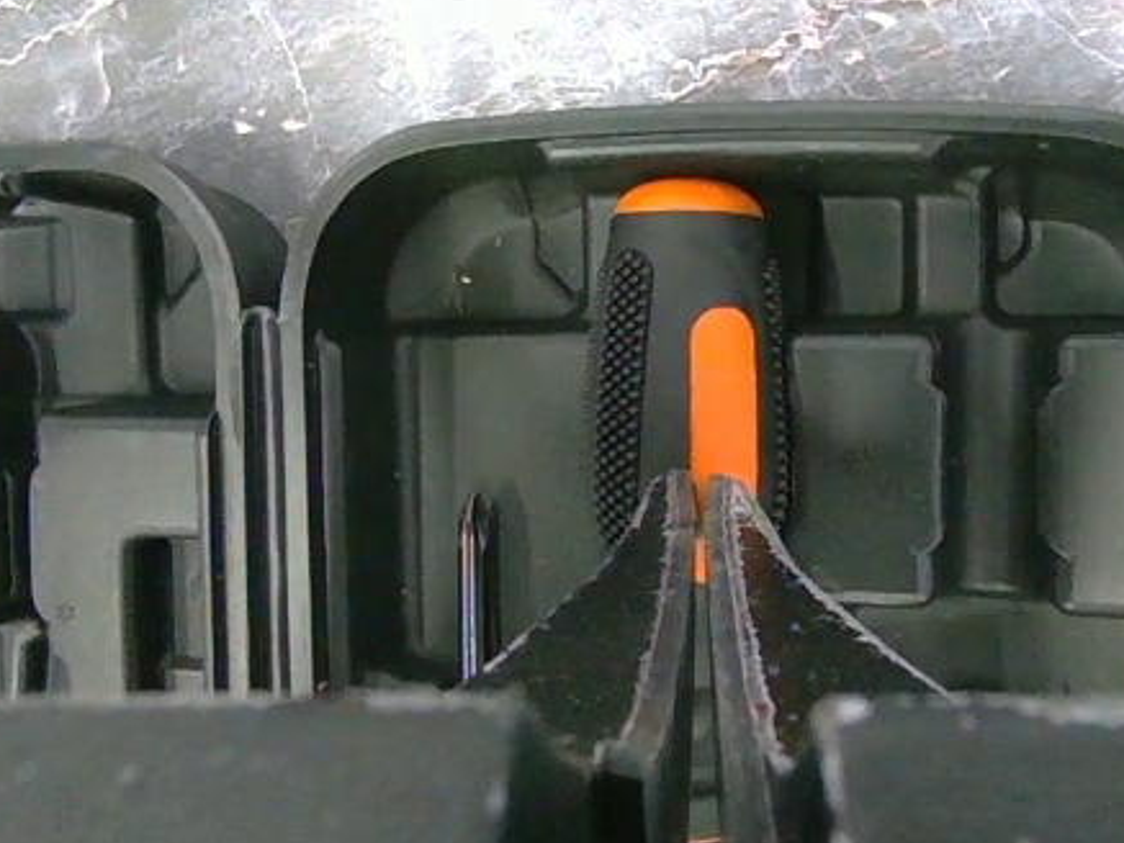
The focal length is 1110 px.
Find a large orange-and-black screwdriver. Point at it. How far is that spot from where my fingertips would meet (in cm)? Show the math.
Where the fingertips would meet: at (706, 502), depth ≈ 14.9 cm
Large orange-and-black screwdriver: at (685, 332), depth ≈ 15.3 cm
Forward = object depth - fingertip depth = 15.3 - 14.9 = 0.4 cm
Right of the fingertips ≈ -0.3 cm
Down from the fingertips ≈ -2.3 cm
Straight-line distance = √(forward² + right² + down²) = √(0.4² + (-0.3)² + (-2.3)²) = 2.4 cm
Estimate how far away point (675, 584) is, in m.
0.104
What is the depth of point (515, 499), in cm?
18.7
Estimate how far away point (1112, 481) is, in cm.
15.7
